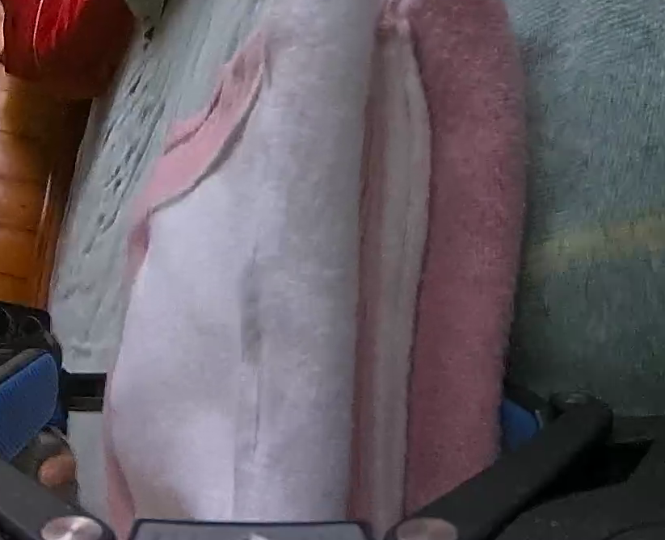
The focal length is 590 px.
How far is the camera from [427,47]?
0.379ft

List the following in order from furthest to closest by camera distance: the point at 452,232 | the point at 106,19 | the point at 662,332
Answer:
the point at 106,19 > the point at 452,232 > the point at 662,332

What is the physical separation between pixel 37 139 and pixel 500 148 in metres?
1.63

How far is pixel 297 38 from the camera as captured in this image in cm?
10.3

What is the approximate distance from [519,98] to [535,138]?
1.0 centimetres

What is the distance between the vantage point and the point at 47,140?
1487mm

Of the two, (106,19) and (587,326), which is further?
(106,19)

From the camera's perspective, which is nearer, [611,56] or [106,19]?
[611,56]

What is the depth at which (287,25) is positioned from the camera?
0.10 metres

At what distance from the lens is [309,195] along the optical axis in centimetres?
10.0

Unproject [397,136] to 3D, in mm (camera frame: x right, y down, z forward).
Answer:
(13, -25, 112)

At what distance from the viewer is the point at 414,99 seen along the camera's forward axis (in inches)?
4.46

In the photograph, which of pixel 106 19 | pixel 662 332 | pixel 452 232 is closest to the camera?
pixel 662 332

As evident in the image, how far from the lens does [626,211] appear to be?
102 millimetres

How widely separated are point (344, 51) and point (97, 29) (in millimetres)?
1044

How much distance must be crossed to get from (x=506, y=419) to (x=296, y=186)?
56mm

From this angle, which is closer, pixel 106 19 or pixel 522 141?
pixel 522 141

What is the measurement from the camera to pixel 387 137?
0.11 m

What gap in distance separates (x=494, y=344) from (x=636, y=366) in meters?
0.03

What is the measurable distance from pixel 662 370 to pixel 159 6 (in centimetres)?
78.6

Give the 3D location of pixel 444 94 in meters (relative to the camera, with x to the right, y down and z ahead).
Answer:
(0.023, -0.035, 0.116)

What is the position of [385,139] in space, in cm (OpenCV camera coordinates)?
(1.0, -2.4, 11.1)

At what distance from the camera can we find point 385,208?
0.11 metres
